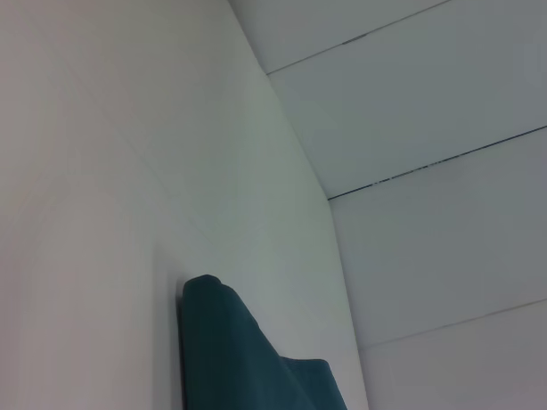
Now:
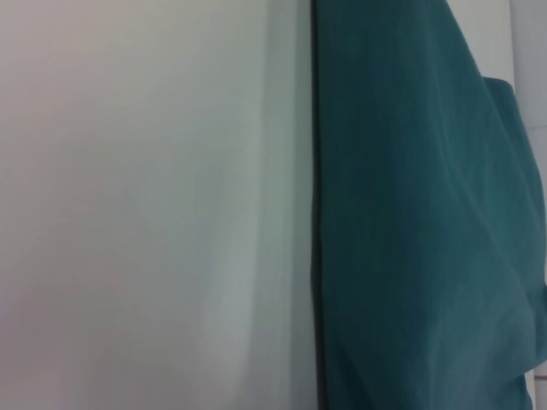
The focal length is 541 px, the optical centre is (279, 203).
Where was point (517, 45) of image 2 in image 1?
[347, 281]
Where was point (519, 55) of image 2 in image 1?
[350, 289]
